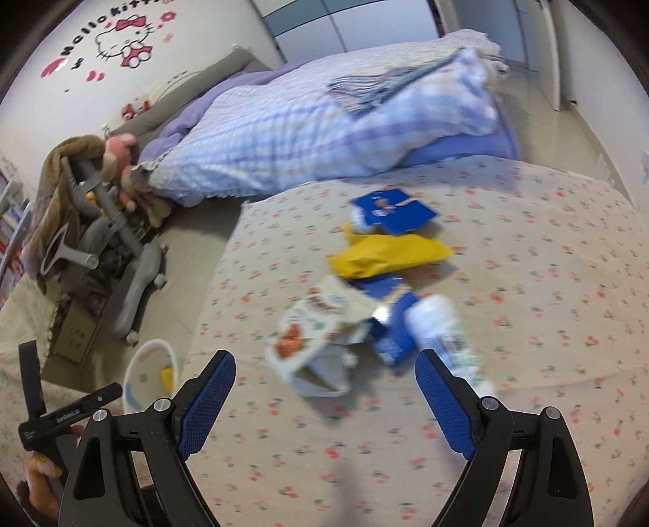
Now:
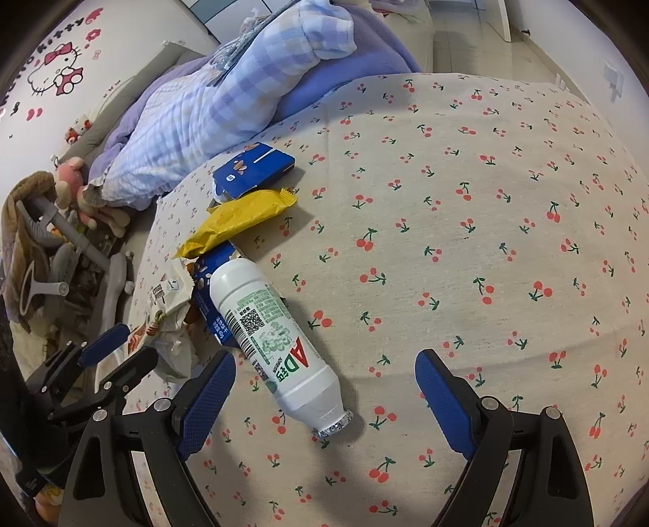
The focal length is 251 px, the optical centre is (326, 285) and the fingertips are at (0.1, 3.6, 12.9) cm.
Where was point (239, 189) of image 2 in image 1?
[395, 228]
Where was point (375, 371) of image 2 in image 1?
[507, 386]
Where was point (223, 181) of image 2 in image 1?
[371, 214]
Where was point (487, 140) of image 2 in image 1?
[566, 233]
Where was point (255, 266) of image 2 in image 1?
[450, 303]
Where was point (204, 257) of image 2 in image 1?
[362, 281]
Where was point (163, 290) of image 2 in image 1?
[327, 302]
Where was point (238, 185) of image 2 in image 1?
[392, 223]
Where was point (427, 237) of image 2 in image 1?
[535, 300]
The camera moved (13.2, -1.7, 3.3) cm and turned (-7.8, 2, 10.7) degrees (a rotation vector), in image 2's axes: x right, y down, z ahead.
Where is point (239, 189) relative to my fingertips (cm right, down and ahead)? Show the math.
Same point in image 1: (395, 228)
Lens distortion: too large to triangulate
Depth by eye ≈ 21.4 cm
Right of the camera ≈ -8.2 cm
Down from the camera ≈ -9.0 cm
Offset = (right, down, depth) - fingertips = (-8.2, -9.0, 21.4) - (0.1, 3.6, 12.9) = (-8.3, -12.6, 8.5) cm
Would the fingertips close on that exact spot? no
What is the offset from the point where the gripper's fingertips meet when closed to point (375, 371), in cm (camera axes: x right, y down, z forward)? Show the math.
Same point in image 1: (507, 386)
Lens distortion: too large to triangulate
Depth by eye ≈ 14.4 cm
Right of the camera ≈ 2.9 cm
Down from the camera ≈ 5.2 cm
Offset = (right, down, depth) - fingertips = (2.9, 5.2, 14.4) - (0.1, 3.6, 12.9) = (2.8, 1.6, 1.5) cm
Would the fingertips close on that exact spot? no
